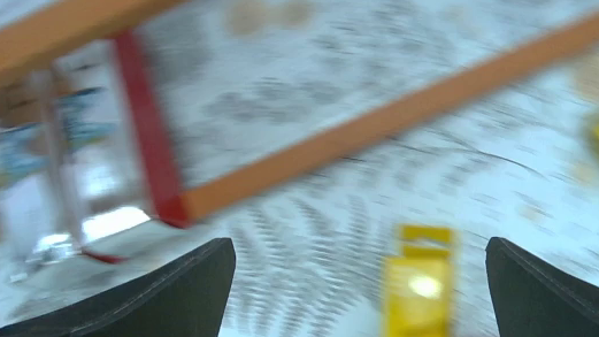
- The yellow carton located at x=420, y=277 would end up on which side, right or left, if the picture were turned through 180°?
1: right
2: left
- 2
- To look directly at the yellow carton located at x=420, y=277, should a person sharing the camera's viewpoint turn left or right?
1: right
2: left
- 1
